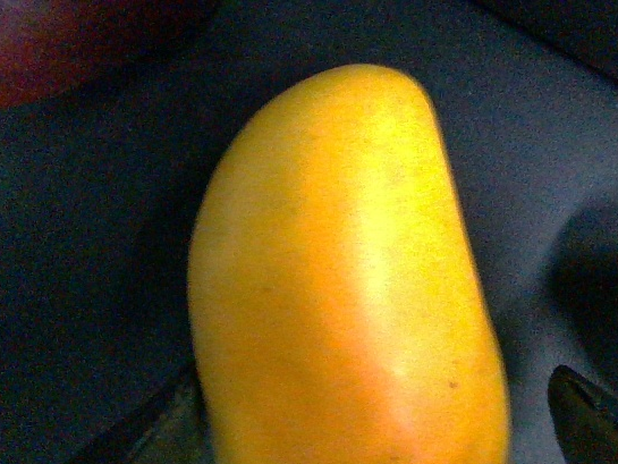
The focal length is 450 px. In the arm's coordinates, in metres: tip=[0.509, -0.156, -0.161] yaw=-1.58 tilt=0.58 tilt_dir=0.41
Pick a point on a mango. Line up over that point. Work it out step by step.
Mango: at (341, 295)
Spot straight below the gripper: (377, 379)
Gap right in the picture ≈ 0.000 m
Gap up in the picture ≈ 0.019 m
Picture right, in the arm's axes = (cos(yaw), sin(yaw)) = (cos(-1.58), sin(-1.58)) = (-0.009, -1.000)
Picture up, in the arm's axes = (-sin(yaw), cos(yaw)) = (1.000, -0.009)
Move = gap right × picture right + gap up × picture up = 0.000 × (-0.009, -1.000) + 0.019 × (1.000, -0.009) = (0.019, 0.000) m
New position = tip + move = (0.509, -0.156) + (0.019, 0.000) = (0.528, -0.156) m
Length of the move = √(0.019² + 0.000²) = 0.019 m
Lined up to begin with (within 0.02 m)? 0.019 < 0.02, so yes
